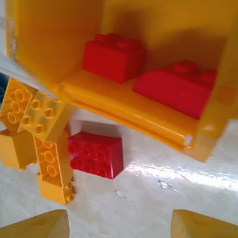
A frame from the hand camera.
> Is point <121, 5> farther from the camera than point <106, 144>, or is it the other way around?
point <106, 144>
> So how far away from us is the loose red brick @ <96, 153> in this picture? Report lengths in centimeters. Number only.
20.8
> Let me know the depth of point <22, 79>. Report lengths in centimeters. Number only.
21.0
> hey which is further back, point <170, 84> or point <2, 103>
point <2, 103>
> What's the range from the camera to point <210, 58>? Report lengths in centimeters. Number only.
15.8
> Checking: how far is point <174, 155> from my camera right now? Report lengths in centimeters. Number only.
19.6
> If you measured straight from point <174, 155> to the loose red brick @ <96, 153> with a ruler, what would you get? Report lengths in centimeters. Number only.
6.4
